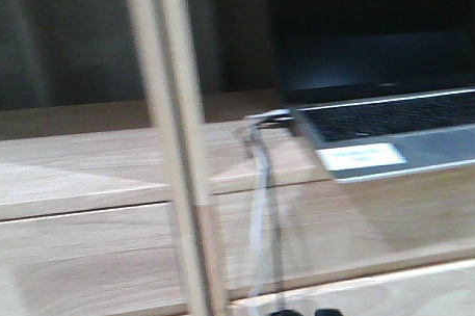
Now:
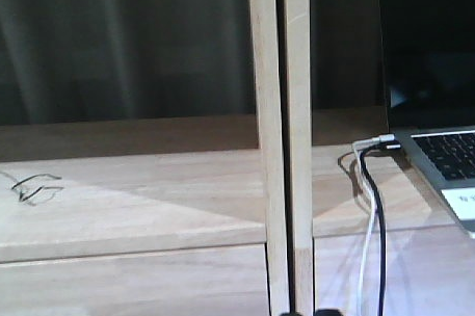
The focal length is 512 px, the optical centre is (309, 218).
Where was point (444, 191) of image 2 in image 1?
[321, 150]
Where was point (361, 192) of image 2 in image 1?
[253, 156]
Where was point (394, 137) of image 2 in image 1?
[285, 111]
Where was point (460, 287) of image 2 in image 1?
[346, 233]
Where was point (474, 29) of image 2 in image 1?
[351, 17]
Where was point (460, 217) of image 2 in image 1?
[333, 169]
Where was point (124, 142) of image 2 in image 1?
[39, 127]
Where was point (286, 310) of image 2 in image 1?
[195, 262]
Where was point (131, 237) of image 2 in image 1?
[45, 201]
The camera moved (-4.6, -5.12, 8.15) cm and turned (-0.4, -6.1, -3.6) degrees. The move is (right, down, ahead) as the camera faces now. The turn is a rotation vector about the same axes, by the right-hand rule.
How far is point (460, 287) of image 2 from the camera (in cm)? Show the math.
Match in image 1: (346, 233)
Lens distortion: small
With the camera's turn undone = (346, 233) rotated by (0.4, 6.1, 3.6) degrees = (400, 234)
Parallax in x = 400 - 460 = -60 px
Pixels from centre = 400 - 309 = 91 px
Depth = (focal length * move right - pixels from centre * move ahead) / parallax = (512 * (-4.6) - 91 * 8.15) / (-60) = (-2355.2 - 741.65) / (-60) = -3096.85 / (-60) = 51.6 cm
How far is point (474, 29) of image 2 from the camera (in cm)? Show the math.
Match in image 1: (351, 17)
Lens distortion: small
With the camera's turn undone = (351, 17) rotated by (0.4, 6.1, 3.6) degrees = (420, 14)
Parallax in x = 420 - 474 = -54 px
Pixels from centre = 420 - 309 = 111 px
Depth = (focal length * move right - pixels from centre * move ahead) / parallax = (512 * (-4.6) - 111 * 8.15) / (-54) = (-2355.2 - 904.65) / (-54) = -3259.85 / (-54) = 60.4 cm
